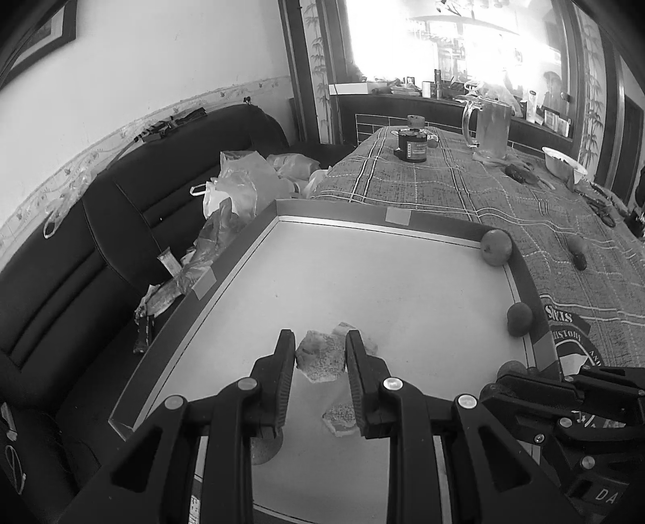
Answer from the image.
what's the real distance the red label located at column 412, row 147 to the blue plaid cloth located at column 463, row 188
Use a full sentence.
The distance from the red label located at column 412, row 147 to the blue plaid cloth located at column 463, row 188 is 13 centimeters.
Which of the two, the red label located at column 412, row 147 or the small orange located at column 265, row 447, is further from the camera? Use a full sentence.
When the red label located at column 412, row 147 and the small orange located at column 265, row 447 are compared by camera distance, the farther is the red label.
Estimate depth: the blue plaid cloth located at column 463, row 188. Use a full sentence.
From the lens, the blue plaid cloth located at column 463, row 188 is about 32 centimeters away.
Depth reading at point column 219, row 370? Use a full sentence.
The picture puts point column 219, row 370 at a depth of 14 centimeters.
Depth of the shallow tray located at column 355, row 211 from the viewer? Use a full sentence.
Looking through the camera, the shallow tray located at column 355, row 211 is about 25 centimeters away.
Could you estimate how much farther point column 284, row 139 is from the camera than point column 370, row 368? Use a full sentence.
In this image, point column 284, row 139 is behind point column 370, row 368 by roughly 110 centimeters.
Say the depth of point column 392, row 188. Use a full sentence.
Relative to the camera, point column 392, row 188 sits at a depth of 33 centimeters.
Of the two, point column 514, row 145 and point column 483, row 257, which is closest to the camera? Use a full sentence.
Depth-wise, of point column 514, row 145 and point column 483, row 257, the nearer is point column 483, row 257.
